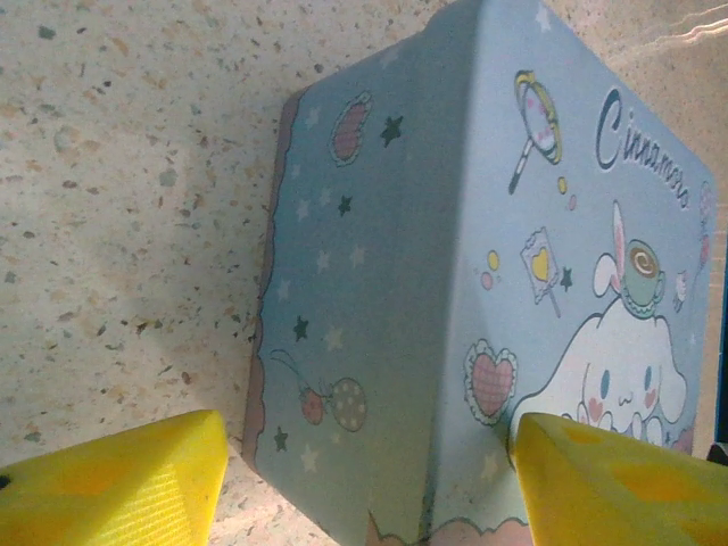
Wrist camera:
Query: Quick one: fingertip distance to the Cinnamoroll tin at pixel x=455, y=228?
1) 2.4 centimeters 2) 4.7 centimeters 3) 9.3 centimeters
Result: 2) 4.7 centimeters
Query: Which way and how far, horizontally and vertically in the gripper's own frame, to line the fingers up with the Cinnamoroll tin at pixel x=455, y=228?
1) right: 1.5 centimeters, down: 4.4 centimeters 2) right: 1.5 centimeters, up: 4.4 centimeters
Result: 2) right: 1.5 centimeters, up: 4.4 centimeters
